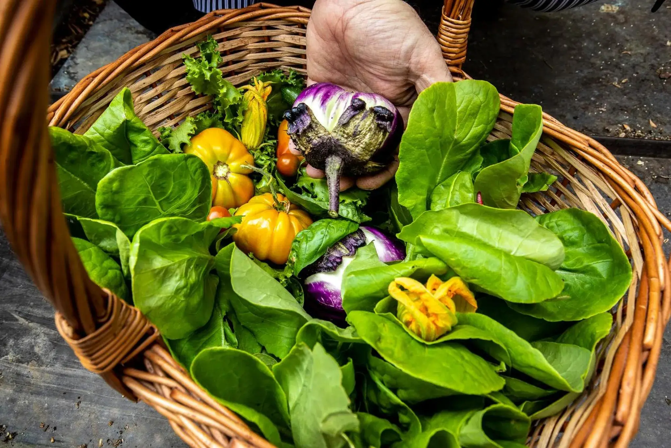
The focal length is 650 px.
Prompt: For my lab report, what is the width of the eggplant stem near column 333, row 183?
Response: 1.1 centimeters

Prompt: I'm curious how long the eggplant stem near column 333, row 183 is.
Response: 5.3 centimeters

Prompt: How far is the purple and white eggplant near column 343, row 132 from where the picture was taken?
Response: 52.8 centimeters

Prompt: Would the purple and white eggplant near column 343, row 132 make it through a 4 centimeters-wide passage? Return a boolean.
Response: false

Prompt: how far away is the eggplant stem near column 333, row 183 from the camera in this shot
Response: 54.5 centimeters

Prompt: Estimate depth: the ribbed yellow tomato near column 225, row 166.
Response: 59.7 centimeters

